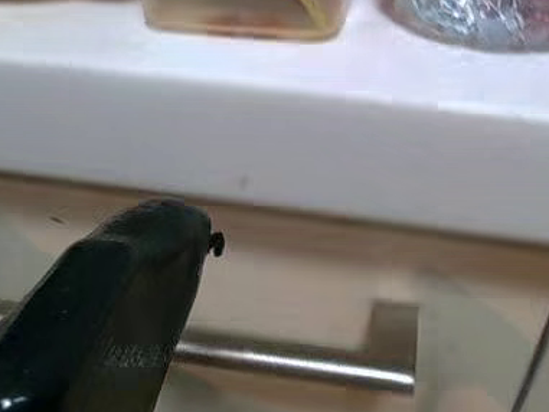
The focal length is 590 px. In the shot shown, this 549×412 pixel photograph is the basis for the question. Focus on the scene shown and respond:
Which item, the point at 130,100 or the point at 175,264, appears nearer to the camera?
the point at 175,264

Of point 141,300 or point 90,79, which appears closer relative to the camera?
point 141,300

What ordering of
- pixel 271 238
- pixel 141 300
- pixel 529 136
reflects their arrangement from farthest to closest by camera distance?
pixel 271 238, pixel 529 136, pixel 141 300

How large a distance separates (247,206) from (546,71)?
8.9 centimetres

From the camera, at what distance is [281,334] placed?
205mm

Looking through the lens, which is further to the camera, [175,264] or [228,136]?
[228,136]

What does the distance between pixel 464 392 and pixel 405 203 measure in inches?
3.80

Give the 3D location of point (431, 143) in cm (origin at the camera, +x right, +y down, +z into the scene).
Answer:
(3.8, -1.5, 13.7)

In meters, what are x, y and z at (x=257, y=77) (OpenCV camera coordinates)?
(-0.004, -0.032, 0.145)

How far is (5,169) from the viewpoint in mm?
176

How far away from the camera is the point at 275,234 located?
17.7 centimetres

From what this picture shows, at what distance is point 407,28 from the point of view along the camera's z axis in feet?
0.535

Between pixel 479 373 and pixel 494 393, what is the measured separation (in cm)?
1.3

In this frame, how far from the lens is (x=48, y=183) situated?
0.184 meters

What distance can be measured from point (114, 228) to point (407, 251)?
0.339ft

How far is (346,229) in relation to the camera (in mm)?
169

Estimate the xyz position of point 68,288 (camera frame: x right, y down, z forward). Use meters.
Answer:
(-0.023, 0.009, 0.070)

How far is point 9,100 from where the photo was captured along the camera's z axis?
16.0cm

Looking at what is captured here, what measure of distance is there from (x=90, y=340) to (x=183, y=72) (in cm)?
9.6

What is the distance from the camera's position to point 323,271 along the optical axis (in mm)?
183

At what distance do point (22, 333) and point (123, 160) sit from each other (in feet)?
0.333

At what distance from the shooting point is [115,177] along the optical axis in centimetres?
16.7

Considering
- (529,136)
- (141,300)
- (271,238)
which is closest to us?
(141,300)
